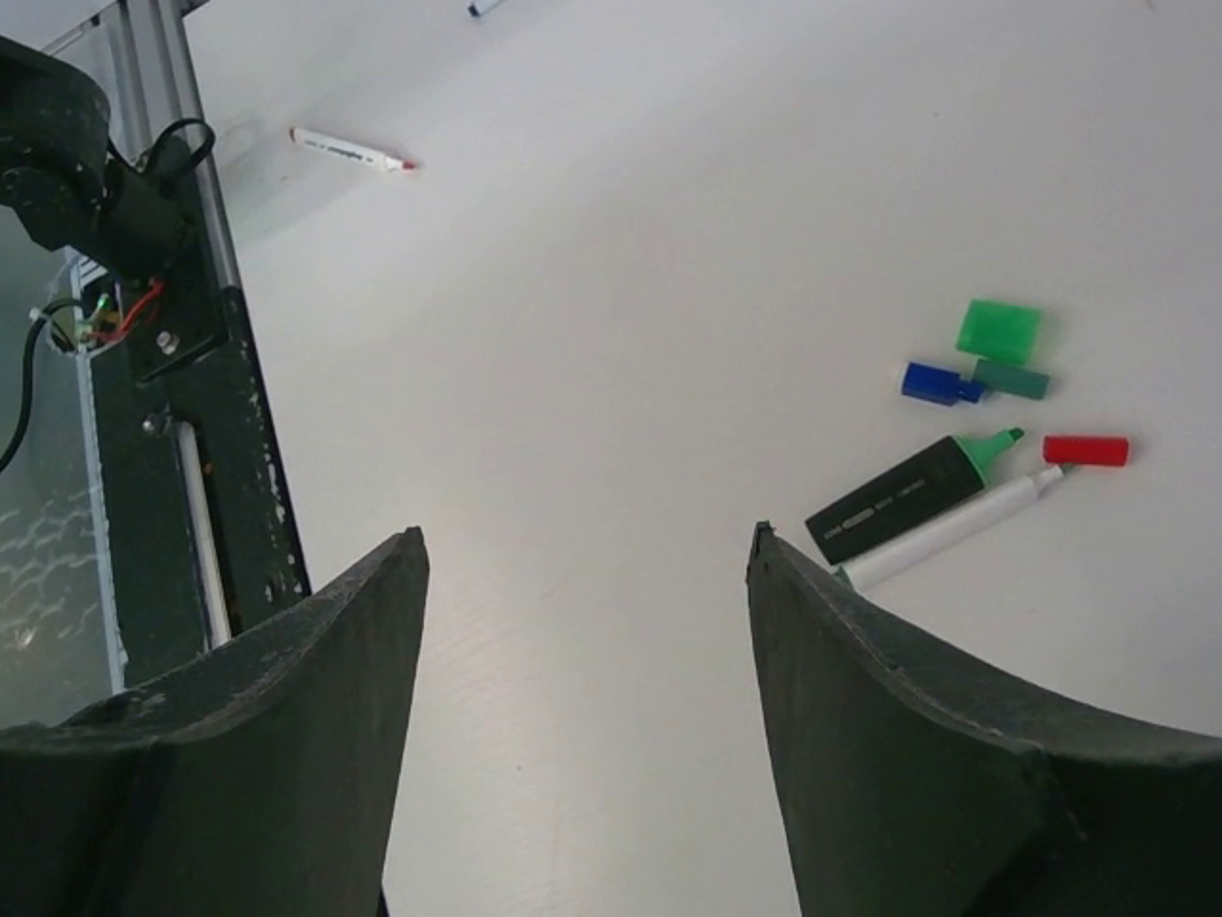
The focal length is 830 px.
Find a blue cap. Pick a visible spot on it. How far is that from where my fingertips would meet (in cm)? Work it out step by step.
Where the fingertips would meet: at (587, 552), depth ≈ 14.9 cm
Blue cap: at (930, 383), depth ≈ 36.9 cm
Forward = object depth - fingertip depth = 36.9 - 14.9 = 22.0 cm
Right of the fingertips ≈ 15.2 cm
Down from the fingertips ≈ -5.1 cm
Straight-line distance = √(forward² + right² + down²) = √(22.0² + 15.2² + (-5.1)²) = 27.2 cm
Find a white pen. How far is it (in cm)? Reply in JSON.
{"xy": [890, 558], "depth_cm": 35.1}
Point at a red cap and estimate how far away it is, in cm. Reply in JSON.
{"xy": [1070, 449], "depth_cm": 34.4}
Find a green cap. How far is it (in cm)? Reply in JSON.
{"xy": [997, 325], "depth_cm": 36.8}
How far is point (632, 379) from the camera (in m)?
0.428
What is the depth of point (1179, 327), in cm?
35.4
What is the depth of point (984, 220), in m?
0.398
